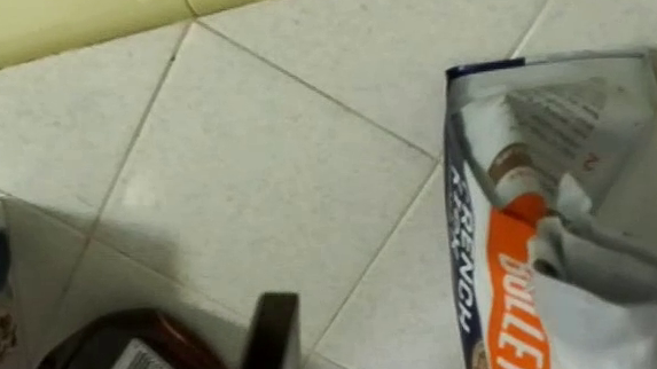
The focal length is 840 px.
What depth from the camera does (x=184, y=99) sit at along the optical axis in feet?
1.102

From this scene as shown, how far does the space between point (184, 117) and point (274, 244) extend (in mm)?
66

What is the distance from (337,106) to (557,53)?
0.278 feet

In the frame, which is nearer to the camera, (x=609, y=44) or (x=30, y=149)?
(x=609, y=44)

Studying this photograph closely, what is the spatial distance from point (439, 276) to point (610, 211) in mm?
144

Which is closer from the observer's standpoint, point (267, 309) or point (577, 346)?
point (267, 309)

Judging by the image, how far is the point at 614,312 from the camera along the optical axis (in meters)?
0.163

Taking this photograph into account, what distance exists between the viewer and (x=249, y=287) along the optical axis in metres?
0.370

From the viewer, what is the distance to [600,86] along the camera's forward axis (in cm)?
25.4

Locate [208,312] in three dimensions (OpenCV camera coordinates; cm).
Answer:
(-5.4, 5.8, 37.8)

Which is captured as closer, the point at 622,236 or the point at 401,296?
the point at 622,236

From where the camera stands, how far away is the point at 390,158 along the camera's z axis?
336mm

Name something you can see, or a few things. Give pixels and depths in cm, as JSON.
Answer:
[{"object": "counter", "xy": [265, 154], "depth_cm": 34.2}]

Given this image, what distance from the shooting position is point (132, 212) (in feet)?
1.186

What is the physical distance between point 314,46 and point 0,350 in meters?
0.193

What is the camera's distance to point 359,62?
0.320 meters

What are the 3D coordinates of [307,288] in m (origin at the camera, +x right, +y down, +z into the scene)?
(-0.009, 0.046, 0.366)

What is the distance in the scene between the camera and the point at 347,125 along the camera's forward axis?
0.332 meters
